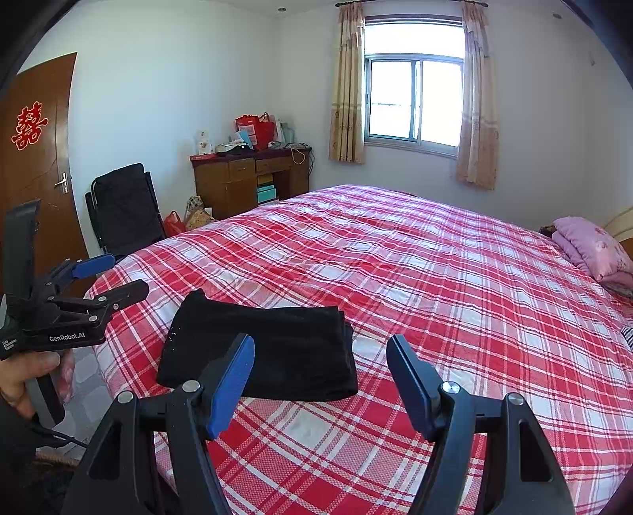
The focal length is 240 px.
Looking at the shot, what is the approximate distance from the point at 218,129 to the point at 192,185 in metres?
0.642

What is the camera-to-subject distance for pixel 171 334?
0.337 metres

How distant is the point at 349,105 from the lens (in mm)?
1966

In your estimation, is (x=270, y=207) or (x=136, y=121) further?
(x=136, y=121)

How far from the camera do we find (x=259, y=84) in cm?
214.1

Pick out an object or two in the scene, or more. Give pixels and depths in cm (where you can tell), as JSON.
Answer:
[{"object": "brown door", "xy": [36, 159]}, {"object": "pants", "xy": [261, 349], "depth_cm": 33.2}]

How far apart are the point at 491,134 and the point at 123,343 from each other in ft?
7.908

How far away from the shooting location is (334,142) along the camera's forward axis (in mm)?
2211

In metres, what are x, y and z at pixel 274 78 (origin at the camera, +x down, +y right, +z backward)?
(-2.389, -0.545, -2.257)

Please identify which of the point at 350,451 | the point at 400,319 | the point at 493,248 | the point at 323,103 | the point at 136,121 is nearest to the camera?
the point at 350,451

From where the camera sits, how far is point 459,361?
0.325 m

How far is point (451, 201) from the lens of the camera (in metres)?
1.918

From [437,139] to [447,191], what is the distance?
51.4 cm

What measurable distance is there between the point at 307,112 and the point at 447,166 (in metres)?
1.623

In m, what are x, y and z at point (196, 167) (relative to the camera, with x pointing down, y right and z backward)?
(-0.990, -1.152, -1.934)

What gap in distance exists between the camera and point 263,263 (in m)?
0.589

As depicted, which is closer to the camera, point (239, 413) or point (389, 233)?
point (239, 413)

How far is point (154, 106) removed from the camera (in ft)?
4.564
